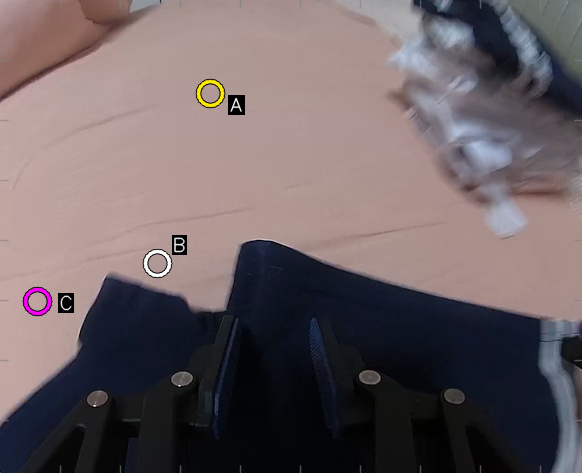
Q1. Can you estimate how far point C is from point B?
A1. Between point B and point C, the distance is 10.7 centimeters.

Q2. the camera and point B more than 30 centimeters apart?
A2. no

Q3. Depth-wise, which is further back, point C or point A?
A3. Between point C and point A, the greater distance from the camera belongs to point A.

